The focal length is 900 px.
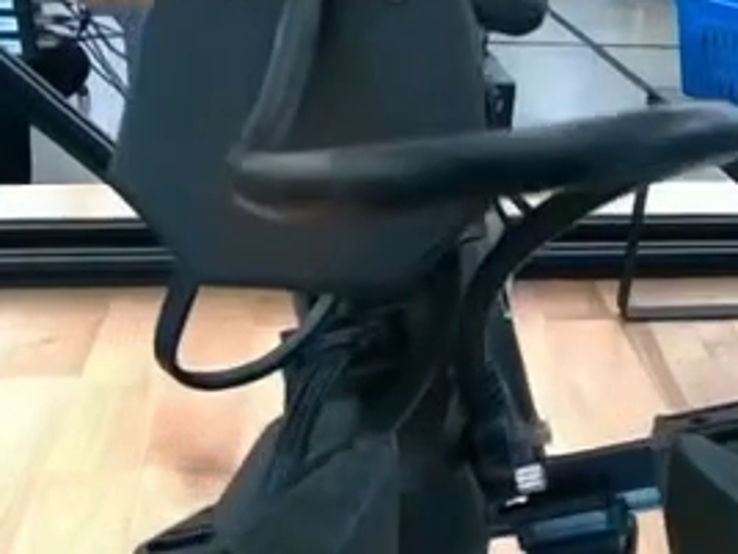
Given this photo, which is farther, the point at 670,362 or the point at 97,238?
the point at 97,238

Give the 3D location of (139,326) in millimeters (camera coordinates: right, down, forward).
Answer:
(-141, 32, 574)

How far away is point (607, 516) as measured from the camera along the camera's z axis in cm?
20.7

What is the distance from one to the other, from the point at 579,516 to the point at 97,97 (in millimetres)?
1949

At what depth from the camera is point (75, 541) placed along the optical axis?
404 mm

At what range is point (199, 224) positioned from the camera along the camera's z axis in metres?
0.155

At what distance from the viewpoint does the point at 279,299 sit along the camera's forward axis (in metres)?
0.608

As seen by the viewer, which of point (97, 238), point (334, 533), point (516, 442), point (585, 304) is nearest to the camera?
point (334, 533)

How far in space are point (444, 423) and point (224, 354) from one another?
381 mm

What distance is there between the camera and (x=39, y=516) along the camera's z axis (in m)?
0.418

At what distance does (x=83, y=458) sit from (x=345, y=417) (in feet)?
1.000

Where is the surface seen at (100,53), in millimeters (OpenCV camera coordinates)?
(-557, -466, 1974)

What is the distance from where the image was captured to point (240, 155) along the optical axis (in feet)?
0.493

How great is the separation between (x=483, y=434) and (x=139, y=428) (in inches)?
12.99

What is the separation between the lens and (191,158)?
0.155 meters

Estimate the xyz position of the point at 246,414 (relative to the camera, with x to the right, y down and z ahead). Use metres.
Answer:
(-0.065, 0.075, 0.490)

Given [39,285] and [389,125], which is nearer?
[389,125]

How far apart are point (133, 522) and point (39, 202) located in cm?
40.2

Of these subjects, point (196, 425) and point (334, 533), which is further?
point (196, 425)

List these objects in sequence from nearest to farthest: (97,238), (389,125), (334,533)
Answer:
(334,533)
(389,125)
(97,238)

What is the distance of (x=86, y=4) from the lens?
180.8 centimetres

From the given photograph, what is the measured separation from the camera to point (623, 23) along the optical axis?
497.2 cm

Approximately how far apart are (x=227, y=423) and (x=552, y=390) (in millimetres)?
183
